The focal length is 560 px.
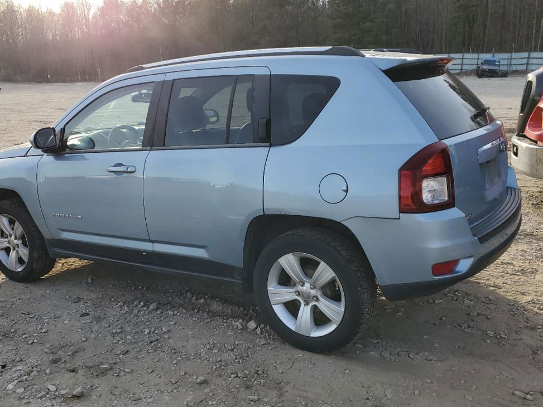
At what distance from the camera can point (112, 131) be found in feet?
14.9

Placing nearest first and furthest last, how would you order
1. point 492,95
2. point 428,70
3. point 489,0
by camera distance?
1. point 428,70
2. point 492,95
3. point 489,0

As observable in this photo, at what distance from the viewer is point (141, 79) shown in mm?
4320

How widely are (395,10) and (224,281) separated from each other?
55838 mm

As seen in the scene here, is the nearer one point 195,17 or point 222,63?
point 222,63

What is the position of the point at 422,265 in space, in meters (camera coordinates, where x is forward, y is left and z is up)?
(3.24, -0.87, -0.36)

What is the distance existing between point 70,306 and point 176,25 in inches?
2768

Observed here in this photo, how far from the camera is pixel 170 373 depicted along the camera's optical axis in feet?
11.7

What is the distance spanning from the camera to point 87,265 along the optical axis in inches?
221

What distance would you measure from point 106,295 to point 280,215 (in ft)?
6.78

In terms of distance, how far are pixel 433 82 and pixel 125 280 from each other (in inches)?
125

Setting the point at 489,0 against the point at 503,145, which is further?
the point at 489,0

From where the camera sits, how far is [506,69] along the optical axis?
147 feet

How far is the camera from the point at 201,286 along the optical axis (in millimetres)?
4905

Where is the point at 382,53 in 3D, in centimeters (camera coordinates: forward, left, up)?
(385, -76, 103)

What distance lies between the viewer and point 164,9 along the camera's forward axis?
70.5 meters

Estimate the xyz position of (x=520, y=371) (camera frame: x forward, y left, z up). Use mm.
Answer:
(3433, -1521, -1023)

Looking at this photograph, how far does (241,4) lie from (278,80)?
66.2m

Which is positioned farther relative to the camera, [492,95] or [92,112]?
[492,95]

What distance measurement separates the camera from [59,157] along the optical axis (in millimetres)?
4619

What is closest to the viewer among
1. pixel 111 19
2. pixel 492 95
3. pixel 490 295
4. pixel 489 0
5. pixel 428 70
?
pixel 428 70

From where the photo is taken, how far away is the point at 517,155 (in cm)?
653

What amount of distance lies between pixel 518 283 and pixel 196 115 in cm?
299
